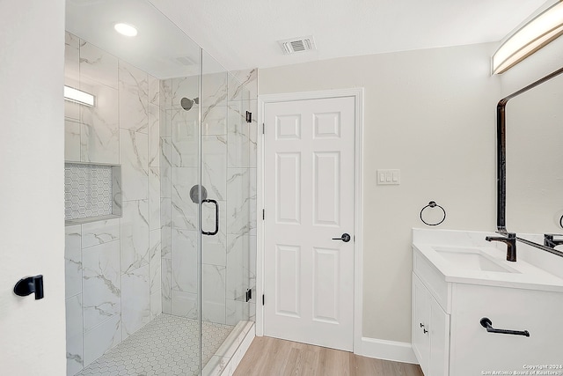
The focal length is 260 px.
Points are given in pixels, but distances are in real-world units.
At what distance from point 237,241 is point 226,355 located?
2.73ft

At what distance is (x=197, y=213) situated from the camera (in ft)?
6.07

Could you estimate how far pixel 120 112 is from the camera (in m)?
1.60

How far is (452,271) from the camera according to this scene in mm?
1377

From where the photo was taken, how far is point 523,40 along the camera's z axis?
1.53 meters

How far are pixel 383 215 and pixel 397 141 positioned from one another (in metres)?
0.57

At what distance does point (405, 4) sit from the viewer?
1.46 m

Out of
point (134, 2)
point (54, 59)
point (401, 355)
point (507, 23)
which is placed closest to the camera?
point (54, 59)

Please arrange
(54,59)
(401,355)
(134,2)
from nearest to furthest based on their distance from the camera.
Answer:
(54,59) → (134,2) → (401,355)

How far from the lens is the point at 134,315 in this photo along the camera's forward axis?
181 centimetres

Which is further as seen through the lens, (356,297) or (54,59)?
(356,297)

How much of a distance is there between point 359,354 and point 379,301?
17.5 inches

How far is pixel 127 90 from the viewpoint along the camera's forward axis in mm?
1646

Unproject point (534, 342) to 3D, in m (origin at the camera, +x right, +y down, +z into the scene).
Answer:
(1.18, 0.72, 1.22)

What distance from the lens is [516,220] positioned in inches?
64.9

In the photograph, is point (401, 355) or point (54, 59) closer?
point (54, 59)

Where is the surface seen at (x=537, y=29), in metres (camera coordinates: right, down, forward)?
(1.41, -0.87, 1.43)

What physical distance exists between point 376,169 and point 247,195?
3.62 ft

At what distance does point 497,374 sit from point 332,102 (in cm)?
191

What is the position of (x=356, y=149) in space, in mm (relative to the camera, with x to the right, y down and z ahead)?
(590, -304, 2045)

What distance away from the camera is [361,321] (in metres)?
2.06

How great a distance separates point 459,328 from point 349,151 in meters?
1.30
